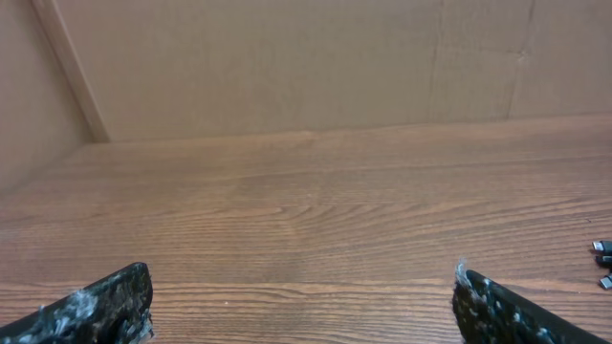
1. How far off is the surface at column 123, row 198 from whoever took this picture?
That's 18.5 inches.
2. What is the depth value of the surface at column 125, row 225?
About 16.1 inches from the camera.
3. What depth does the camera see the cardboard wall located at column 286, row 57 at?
Depth: 22.1 inches.
